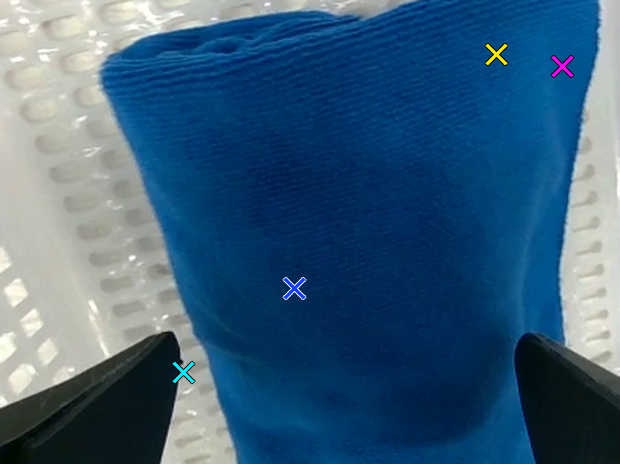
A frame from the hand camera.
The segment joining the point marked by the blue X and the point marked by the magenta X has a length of 7 centimeters.
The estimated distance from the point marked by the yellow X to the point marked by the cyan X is 15 centimeters.
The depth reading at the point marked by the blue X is 13 centimeters.
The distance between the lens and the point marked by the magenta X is 13 centimeters.
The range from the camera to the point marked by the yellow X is 12 centimeters.
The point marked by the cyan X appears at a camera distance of 21 centimeters.
